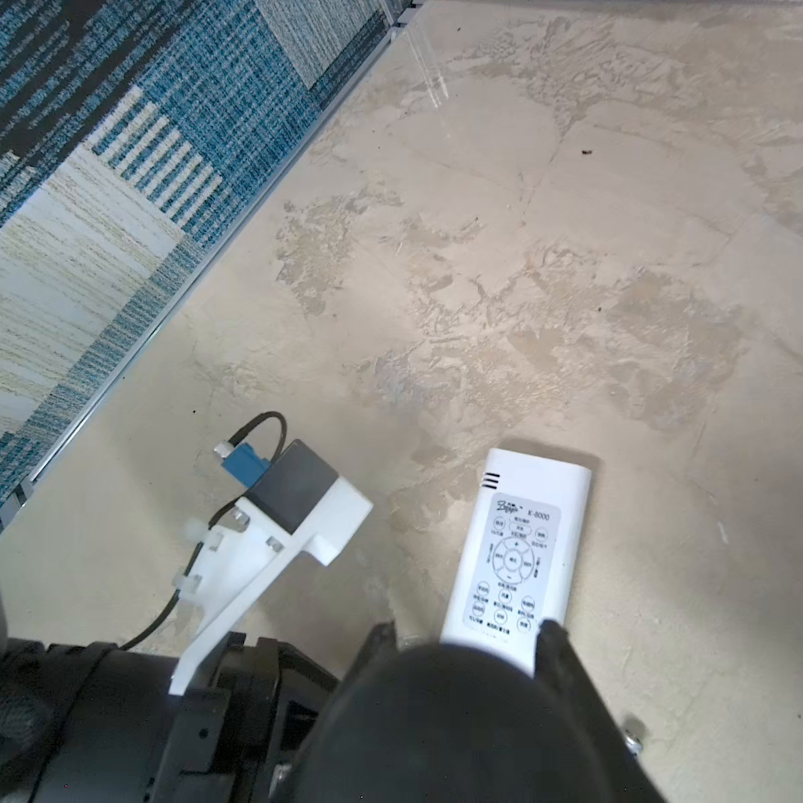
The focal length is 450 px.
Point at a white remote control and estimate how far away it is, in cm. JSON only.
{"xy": [531, 503], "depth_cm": 23.2}
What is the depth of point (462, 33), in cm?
43.8
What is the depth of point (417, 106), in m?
0.416
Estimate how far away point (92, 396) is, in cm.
44.2
